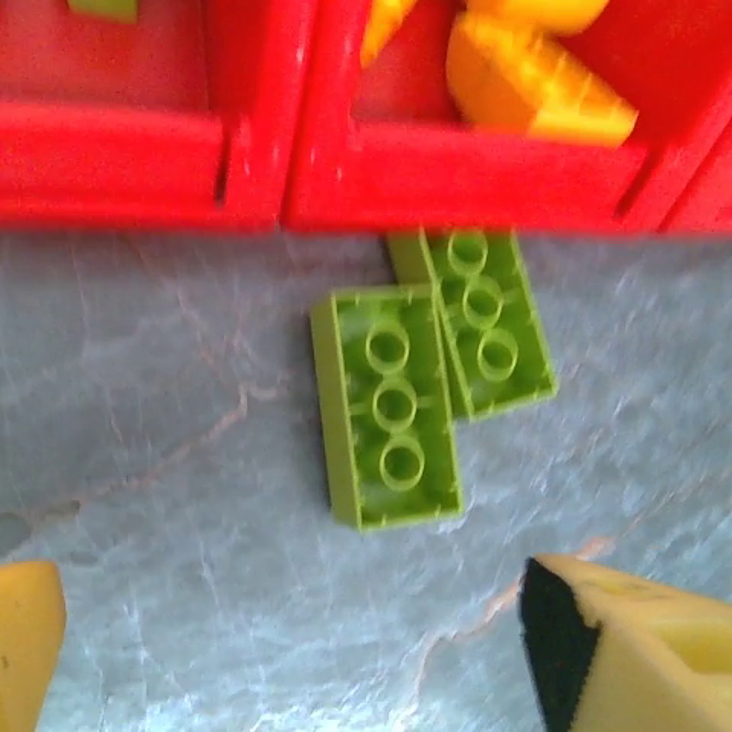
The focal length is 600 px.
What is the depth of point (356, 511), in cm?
15.9
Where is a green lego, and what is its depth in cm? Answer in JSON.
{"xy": [394, 471], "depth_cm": 16.8}
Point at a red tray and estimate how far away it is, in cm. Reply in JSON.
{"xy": [31, 113], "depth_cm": 12.3}
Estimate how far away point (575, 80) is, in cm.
17.9
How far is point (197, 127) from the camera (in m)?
0.132
